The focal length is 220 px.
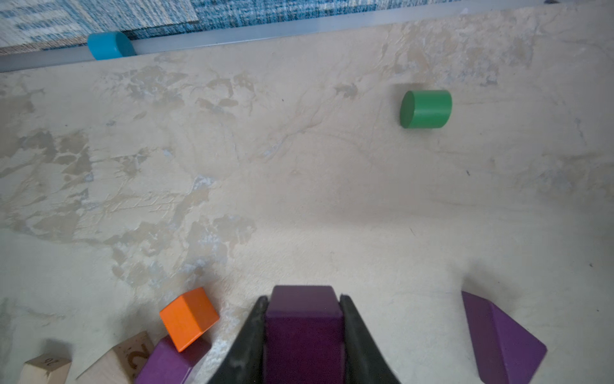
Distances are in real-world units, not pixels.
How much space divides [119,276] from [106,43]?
0.224 metres

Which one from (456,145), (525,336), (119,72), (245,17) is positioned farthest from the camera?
(245,17)

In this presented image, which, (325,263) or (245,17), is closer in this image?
(325,263)

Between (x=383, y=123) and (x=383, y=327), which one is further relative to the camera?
(x=383, y=123)

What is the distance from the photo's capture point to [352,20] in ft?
0.824

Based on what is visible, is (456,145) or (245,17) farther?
(245,17)

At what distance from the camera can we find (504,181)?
18.9 centimetres

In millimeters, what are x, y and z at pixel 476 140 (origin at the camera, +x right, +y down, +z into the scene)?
(159, -42, 198)

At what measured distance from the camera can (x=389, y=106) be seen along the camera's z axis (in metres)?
0.208

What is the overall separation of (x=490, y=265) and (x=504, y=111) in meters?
0.134

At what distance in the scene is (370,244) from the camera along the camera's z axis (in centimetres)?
18.3

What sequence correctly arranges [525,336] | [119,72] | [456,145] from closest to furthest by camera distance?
[525,336] → [456,145] → [119,72]

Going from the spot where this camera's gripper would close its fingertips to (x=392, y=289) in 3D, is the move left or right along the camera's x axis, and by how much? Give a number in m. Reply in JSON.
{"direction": "right", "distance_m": 0.072}

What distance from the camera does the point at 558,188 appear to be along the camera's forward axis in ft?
0.611

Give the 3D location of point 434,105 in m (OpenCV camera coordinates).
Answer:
(0.108, -0.065, 0.177)

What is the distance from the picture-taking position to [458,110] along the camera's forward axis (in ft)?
0.672

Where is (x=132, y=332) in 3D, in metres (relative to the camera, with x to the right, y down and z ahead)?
(-0.140, 0.108, 0.176)

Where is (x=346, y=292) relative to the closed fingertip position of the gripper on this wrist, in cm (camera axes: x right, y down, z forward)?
(3.5, 2.7, 8.0)

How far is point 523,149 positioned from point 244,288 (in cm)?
27.1

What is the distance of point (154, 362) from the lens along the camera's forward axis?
14.6cm

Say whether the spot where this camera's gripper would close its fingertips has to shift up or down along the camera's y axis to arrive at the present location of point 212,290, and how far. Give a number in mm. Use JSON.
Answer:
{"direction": "down", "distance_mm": 27}

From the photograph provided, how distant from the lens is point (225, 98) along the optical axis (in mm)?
217

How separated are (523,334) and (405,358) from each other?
0.252 feet

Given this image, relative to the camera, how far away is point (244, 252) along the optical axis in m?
0.185

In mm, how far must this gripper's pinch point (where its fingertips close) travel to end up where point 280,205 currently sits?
107

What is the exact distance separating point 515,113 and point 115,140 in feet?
1.265

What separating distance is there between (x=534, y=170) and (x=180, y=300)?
0.306m
